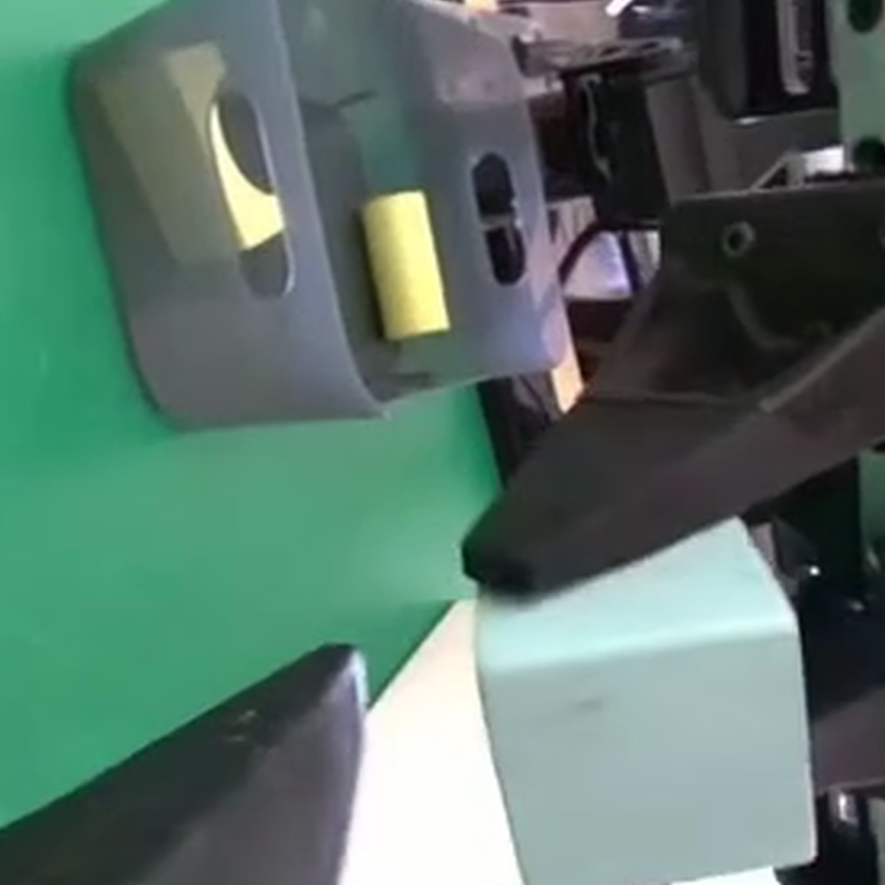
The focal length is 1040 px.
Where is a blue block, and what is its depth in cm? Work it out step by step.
Location: (639, 668)
Edges: (492, 739), (802, 686)
Span in pixels = sqrt((802 - 492)^2 + (739 - 686)^2) = 314 px
Real span: about 3.3 cm
Depth = focal length * real span / span in pixels = 1040 * 3.3 / 314 = 10.9 cm
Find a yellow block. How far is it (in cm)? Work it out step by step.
Location: (396, 216)
Edges: (392, 197), (419, 336)
Span in pixels = sqrt((419 - 392)^2 + (336 - 197)^2) = 142 px
Real span: about 6.1 cm
Depth = focal length * real span / span in pixels = 1040 * 6.1 / 142 = 44.7 cm
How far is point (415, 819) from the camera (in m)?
0.36
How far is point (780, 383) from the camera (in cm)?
12.7
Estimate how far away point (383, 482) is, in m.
0.47
